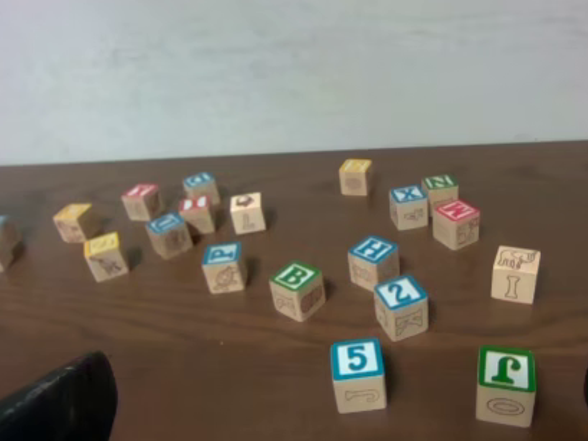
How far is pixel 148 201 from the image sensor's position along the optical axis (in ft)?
1.73

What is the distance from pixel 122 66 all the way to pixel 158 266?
322 millimetres

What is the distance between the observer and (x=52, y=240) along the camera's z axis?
534mm

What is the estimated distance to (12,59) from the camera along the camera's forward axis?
670mm

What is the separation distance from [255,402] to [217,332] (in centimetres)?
7.6

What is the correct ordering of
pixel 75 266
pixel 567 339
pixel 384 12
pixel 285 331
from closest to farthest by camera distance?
pixel 567 339 < pixel 285 331 < pixel 75 266 < pixel 384 12

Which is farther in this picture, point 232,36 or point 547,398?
point 232,36

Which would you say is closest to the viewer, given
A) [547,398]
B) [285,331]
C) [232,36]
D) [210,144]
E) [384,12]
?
[547,398]

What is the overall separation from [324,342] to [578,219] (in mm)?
266

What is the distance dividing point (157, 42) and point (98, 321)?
37.2 centimetres

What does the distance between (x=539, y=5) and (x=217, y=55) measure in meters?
0.38

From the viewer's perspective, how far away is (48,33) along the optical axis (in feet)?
2.09

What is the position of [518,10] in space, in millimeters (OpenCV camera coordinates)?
(247, -231, 489)

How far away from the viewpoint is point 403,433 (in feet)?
0.85

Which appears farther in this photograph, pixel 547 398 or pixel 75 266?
pixel 75 266

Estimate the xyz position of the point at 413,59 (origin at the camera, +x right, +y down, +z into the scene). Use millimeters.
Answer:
(143, -191, 543)

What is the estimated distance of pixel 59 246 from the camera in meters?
0.52

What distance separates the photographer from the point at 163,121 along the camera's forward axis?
2.187ft

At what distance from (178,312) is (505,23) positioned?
1.493 feet

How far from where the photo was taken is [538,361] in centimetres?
28.2

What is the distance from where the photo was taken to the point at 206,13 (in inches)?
22.60

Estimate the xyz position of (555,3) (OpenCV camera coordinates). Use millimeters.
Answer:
(284, -236, 477)
